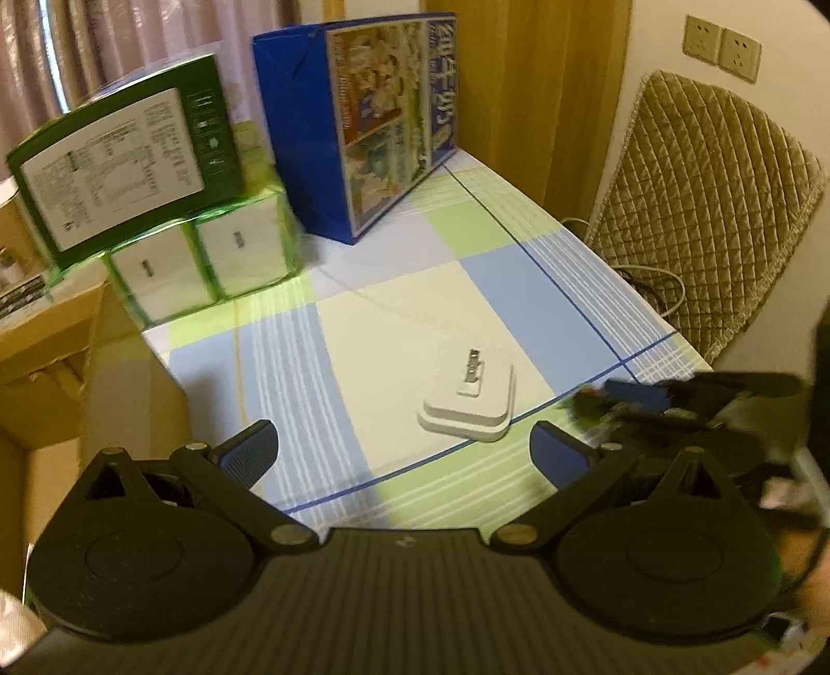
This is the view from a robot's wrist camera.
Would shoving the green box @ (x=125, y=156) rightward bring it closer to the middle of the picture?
yes
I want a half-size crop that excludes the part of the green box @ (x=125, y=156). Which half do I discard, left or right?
left
